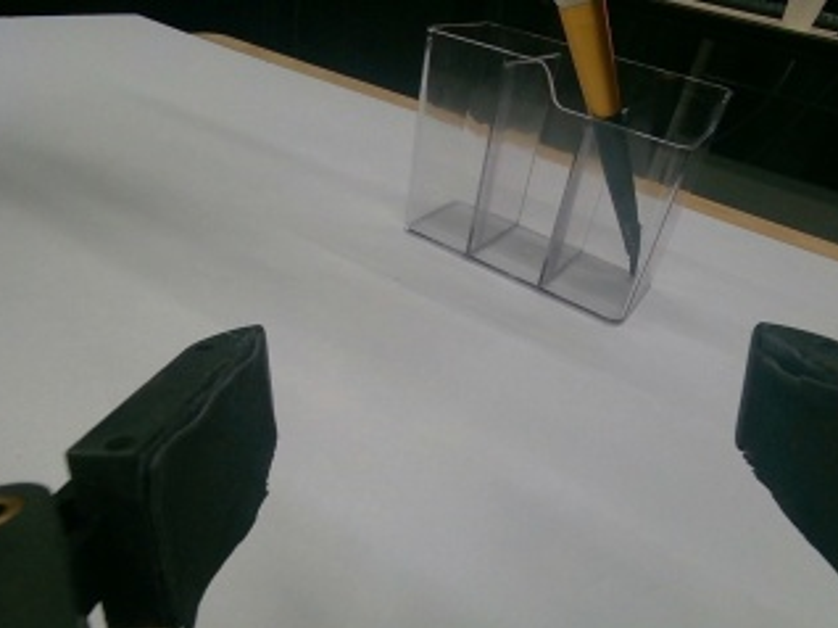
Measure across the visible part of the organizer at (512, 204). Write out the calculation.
Physical size: about 12.4 cm
Edges: (418, 135), (672, 205)
Size in pixels = sqrt((672 - 418)^2 + (205 - 135)^2) = 263 px
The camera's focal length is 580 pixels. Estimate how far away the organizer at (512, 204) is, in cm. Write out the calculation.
Distance = focal length * physical size / size in pixels = 580 * 12.4 / 263 = 27.3 cm
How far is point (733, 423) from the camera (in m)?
0.228
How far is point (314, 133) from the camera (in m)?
0.417
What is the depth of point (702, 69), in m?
1.524
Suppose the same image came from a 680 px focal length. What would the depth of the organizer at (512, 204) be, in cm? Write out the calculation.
Distance = focal length * physical size / size in pixels = 680 * 12.4 / 263 = 32.1 cm
